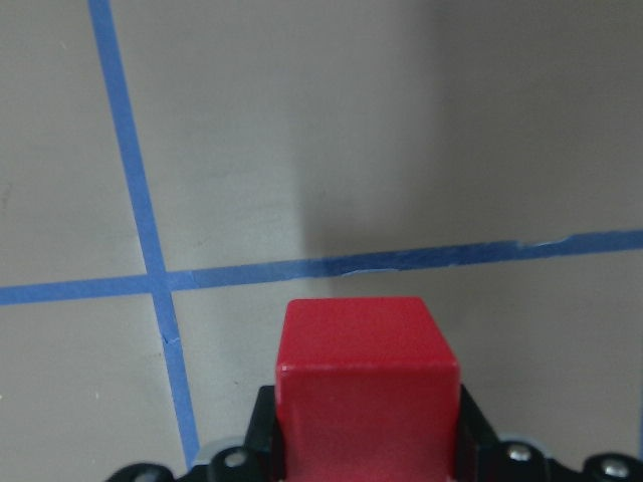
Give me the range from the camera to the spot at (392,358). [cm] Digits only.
13.3
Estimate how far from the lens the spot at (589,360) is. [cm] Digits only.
22.6
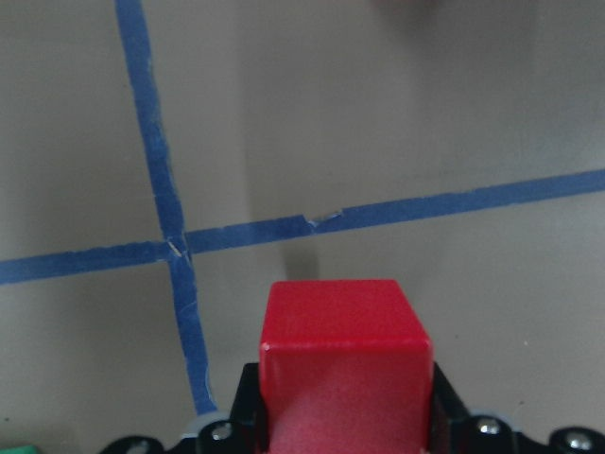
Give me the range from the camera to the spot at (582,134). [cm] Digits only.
18.7
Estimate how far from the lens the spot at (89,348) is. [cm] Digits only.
18.8
